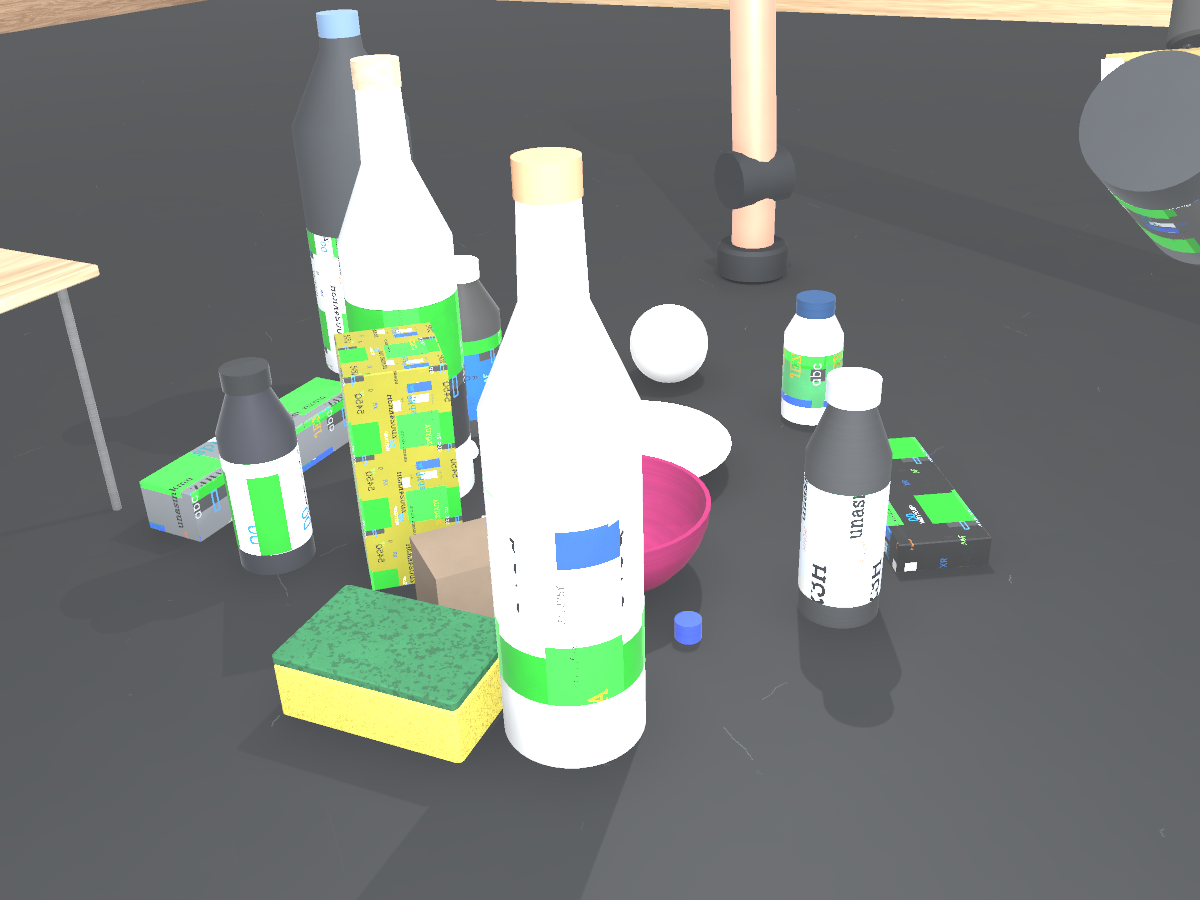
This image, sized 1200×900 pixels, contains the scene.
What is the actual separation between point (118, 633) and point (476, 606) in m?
0.22

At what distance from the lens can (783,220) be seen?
142.4 centimetres

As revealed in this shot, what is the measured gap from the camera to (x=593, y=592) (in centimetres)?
55.0

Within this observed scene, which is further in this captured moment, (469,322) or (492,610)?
(469,322)

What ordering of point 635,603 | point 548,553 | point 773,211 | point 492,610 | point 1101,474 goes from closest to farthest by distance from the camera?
point 548,553, point 635,603, point 492,610, point 1101,474, point 773,211

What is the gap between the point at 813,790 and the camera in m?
0.58

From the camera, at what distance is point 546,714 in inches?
22.94

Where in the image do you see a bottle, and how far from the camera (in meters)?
[262, 471], 0.729 meters

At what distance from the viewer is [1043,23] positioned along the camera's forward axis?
275.1cm

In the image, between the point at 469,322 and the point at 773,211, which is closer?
the point at 469,322

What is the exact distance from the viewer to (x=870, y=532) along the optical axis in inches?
26.21

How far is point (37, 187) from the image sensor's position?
1677 mm

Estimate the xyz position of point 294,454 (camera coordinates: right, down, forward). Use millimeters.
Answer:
(-193, 3, 744)

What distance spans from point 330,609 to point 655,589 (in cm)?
20.1

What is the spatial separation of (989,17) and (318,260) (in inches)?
94.85

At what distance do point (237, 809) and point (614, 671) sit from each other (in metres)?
0.20

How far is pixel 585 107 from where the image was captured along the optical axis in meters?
2.06

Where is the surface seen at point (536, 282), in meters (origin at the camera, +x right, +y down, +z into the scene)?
(-0.027, -0.071, 0.502)
